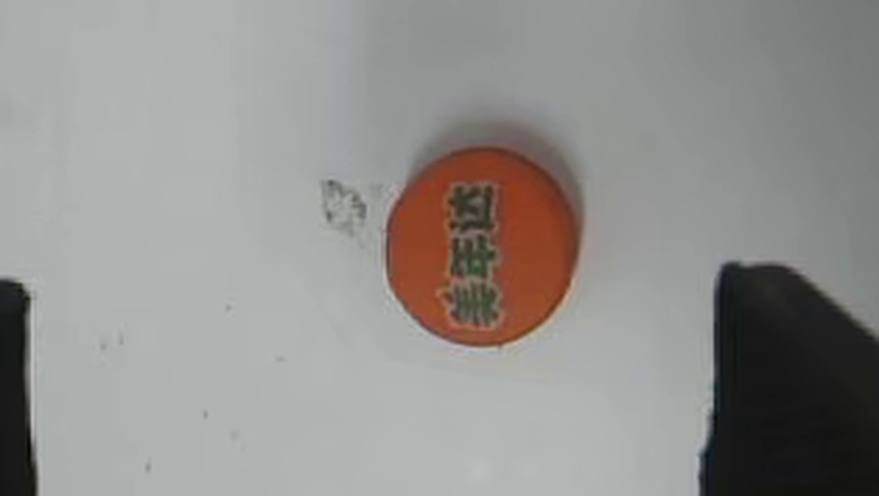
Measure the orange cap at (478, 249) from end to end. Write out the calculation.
Actual span: about 2.9 cm
Endpoints: (413, 315), (550, 179)
Span in the image = sqrt((550 - 413)^2 + (315 - 179)^2) = 193 px
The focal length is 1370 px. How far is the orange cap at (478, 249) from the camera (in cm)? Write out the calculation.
Depth = focal length * actual span / span in the image = 1370 * 2.9 / 193 = 20.6 cm
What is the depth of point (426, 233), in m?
0.20
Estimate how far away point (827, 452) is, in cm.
9.3
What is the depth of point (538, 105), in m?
0.21
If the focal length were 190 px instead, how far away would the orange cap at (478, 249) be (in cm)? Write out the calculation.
Depth = focal length * actual span / span in the image = 190 * 2.9 / 193 = 2.9 cm
